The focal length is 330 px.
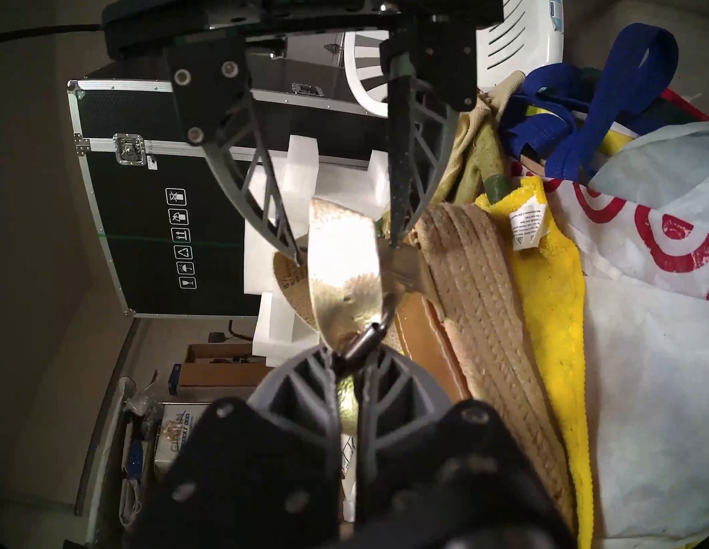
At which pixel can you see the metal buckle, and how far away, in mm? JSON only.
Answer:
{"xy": [365, 341], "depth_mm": 111}

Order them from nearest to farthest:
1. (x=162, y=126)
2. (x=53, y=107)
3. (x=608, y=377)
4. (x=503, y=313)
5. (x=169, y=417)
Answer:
(x=608, y=377), (x=503, y=313), (x=162, y=126), (x=169, y=417), (x=53, y=107)

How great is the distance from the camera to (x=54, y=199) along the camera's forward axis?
2487mm

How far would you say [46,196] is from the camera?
7.798ft

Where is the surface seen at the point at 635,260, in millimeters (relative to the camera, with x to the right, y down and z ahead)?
(132, -6, 138)

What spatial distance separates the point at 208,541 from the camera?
4.6 centimetres

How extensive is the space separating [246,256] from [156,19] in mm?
1208

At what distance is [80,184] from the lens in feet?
8.906

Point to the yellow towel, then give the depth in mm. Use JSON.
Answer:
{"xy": [546, 298], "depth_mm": 176}

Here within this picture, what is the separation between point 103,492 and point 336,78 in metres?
2.523

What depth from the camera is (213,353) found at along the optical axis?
2.999m

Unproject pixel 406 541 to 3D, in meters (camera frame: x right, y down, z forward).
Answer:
(0.008, 0.042, 0.048)

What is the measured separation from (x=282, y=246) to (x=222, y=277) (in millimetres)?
1386

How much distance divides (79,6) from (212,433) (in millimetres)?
3706

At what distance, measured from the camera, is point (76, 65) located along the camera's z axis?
86.93 inches

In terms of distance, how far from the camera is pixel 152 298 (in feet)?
4.700

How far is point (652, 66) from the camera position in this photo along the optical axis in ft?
0.477

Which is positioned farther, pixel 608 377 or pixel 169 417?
pixel 169 417
